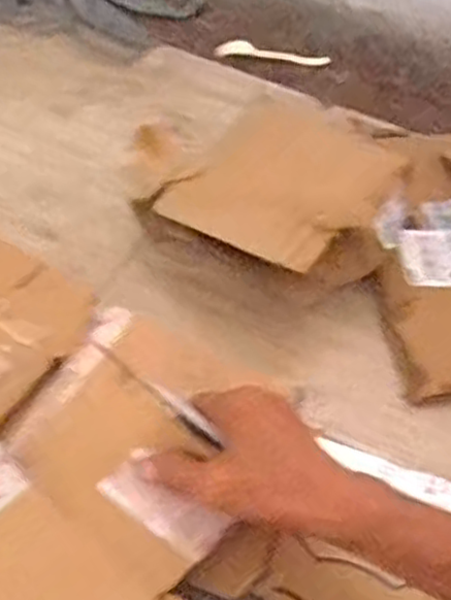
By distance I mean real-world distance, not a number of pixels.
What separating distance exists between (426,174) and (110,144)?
14.38 inches

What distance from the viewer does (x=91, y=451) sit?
0.479m

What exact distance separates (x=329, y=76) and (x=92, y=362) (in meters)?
0.624

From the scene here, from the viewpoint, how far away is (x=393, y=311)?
0.729 meters

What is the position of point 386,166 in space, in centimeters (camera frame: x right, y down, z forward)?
(14.8, -12.2, 69.6)

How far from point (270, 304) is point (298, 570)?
34.2 cm

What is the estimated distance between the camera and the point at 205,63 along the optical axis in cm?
99.0

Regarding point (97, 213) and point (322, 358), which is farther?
point (97, 213)

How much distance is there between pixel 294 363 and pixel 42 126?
1.432 feet

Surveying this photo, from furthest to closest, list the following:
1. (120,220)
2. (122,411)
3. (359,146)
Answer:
(120,220) → (359,146) → (122,411)

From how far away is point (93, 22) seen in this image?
3.322ft

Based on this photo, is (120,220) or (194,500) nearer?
(194,500)

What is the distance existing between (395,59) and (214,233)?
564 mm

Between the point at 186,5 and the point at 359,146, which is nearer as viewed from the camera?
the point at 359,146

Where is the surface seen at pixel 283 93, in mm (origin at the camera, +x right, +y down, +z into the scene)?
(72, -257, 950)

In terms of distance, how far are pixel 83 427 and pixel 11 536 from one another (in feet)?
0.291

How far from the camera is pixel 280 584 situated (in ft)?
1.447

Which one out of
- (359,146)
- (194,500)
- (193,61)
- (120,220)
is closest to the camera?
(194,500)

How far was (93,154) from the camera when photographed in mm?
880

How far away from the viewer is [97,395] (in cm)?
50.9

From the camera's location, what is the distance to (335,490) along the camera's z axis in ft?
1.259

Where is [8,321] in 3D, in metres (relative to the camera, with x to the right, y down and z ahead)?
(-0.162, 0.016, 0.554)

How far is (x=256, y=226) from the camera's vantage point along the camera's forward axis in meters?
0.685
